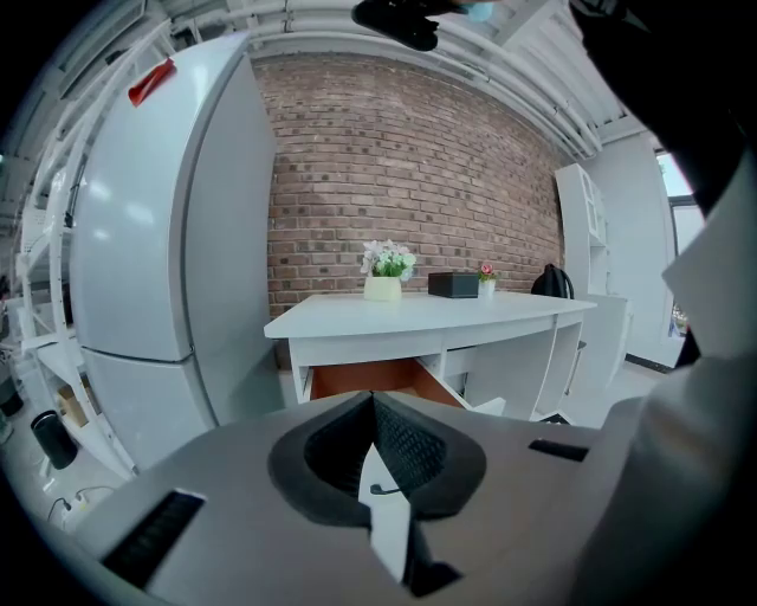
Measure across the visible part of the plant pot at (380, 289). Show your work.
True size ≈ 11.5 cm
Edges: (364, 288), (400, 289)
Size in pixels = sqrt((400 - 364)^2 + (289 - 288)^2) = 36 px
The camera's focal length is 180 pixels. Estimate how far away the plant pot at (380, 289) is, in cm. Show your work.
Distance from the camera = focal length * true size / size in pixels = 180 * 11.5 / 36 = 57.5 cm
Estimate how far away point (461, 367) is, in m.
0.913
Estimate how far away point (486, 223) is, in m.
0.990
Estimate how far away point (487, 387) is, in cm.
82.8
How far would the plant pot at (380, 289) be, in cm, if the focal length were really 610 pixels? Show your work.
Distance from the camera = focal length * true size / size in pixels = 610 * 11.5 / 36 = 194.9 cm
